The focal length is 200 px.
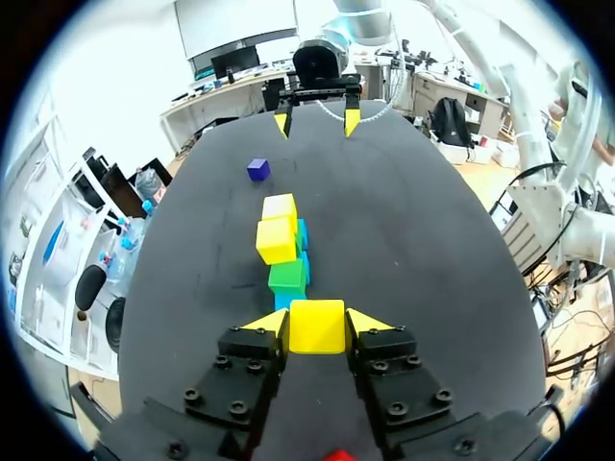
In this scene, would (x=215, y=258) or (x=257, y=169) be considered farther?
(x=257, y=169)

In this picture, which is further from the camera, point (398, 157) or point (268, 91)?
point (268, 91)

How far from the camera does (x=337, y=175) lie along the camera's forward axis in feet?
1.165

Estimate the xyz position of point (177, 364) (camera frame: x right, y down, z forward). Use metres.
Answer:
(-0.185, 0.172, 0.179)

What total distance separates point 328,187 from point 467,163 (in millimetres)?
2021

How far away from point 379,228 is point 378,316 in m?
0.126

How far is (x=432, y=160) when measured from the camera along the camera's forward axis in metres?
0.369

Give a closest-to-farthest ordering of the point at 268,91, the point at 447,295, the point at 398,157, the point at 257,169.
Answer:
the point at 447,295, the point at 257,169, the point at 398,157, the point at 268,91

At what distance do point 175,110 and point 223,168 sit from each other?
100.74 inches

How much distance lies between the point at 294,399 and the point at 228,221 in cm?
27.9

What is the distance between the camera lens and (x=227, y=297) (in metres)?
0.237

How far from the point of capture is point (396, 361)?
2.43 inches

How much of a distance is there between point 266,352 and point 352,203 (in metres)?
0.272

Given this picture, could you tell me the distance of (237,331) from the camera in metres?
0.078

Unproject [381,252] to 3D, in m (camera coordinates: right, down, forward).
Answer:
(0.084, 0.022, 0.256)

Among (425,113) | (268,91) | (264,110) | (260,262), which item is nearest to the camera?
(260,262)

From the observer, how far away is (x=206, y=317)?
0.221m

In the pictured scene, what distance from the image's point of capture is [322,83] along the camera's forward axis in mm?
260

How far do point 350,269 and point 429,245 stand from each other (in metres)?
0.119

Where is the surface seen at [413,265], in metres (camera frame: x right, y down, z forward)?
(0.125, 0.039, 0.239)

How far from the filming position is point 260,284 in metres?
0.245

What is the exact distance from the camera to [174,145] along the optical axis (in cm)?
215.8

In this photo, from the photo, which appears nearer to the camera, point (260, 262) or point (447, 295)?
point (447, 295)
